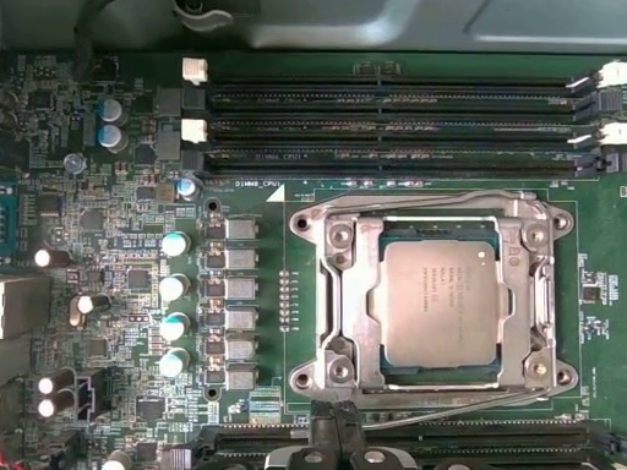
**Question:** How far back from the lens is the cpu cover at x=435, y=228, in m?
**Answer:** In camera coordinates, the cpu cover at x=435, y=228 has a depth of 0.174 meters.

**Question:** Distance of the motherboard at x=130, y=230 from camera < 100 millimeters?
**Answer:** No

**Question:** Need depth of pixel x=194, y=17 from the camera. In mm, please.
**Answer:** Looking through the camera, pixel x=194, y=17 is about 150 millimeters away.

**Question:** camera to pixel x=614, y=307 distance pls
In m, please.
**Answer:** The range from the camera to pixel x=614, y=307 is 0.179 meters.

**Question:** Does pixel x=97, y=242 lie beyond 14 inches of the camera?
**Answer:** No

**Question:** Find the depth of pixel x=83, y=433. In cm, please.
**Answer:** Pixel x=83, y=433 appears at a camera distance of 16.9 centimeters.

